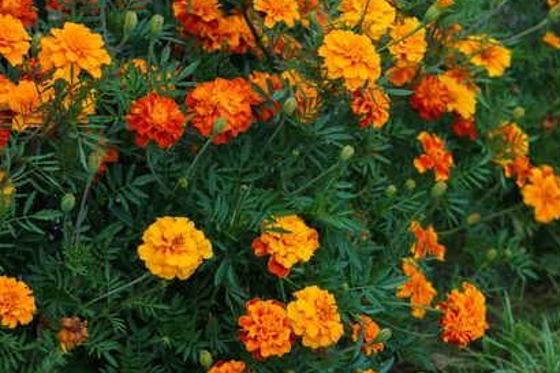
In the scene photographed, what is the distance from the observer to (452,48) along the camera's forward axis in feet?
8.86

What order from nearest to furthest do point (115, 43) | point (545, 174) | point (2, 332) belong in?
point (2, 332) < point (115, 43) < point (545, 174)

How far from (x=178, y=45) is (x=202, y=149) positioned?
57cm

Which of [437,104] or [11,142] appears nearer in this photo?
[11,142]

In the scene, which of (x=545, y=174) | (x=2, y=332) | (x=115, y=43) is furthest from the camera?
(x=545, y=174)

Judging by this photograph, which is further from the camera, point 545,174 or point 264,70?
point 545,174

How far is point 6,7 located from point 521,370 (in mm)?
1572

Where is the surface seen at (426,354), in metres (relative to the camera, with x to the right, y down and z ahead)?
(0.36, 0.41, 2.75)

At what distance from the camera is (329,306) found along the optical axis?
2.08 meters

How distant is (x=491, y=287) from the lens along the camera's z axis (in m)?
3.28

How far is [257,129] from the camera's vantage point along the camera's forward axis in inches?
92.4

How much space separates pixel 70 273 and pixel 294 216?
442mm

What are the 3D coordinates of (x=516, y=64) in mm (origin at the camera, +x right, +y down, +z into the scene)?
(692, -355, 3295)

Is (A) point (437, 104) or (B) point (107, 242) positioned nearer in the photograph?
(B) point (107, 242)

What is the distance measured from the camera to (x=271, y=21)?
91.0 inches

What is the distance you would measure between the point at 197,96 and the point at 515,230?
4.63 feet

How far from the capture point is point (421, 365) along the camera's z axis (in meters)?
2.96

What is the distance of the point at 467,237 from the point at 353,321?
0.85m

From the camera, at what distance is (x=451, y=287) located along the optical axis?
117 inches

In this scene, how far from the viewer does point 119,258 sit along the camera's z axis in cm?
221

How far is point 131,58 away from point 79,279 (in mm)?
562

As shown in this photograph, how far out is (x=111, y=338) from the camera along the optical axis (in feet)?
7.21

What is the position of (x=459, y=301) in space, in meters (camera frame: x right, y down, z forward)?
(0.39, 0.25, 2.46)
